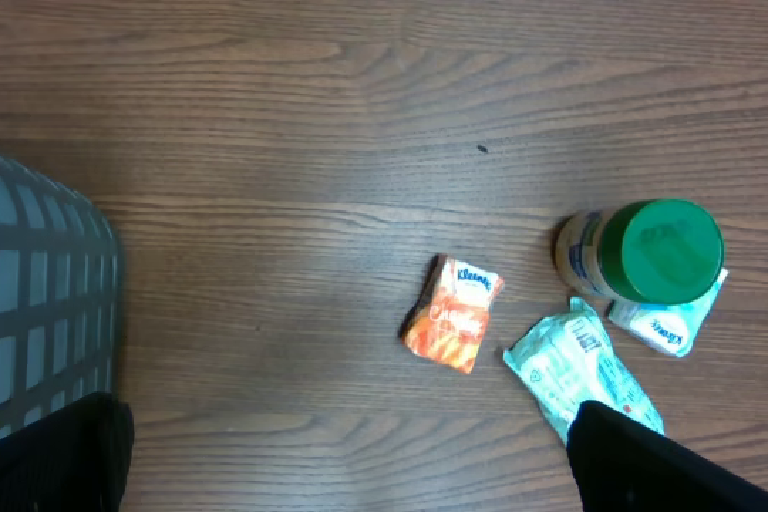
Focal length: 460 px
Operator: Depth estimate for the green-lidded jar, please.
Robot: around 0.277 metres
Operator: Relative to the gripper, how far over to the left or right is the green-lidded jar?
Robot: right: 0.177 metres
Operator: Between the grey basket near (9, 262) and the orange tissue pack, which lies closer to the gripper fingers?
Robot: the grey basket
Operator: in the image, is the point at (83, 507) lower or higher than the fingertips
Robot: lower
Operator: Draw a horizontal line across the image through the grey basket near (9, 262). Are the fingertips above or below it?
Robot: below
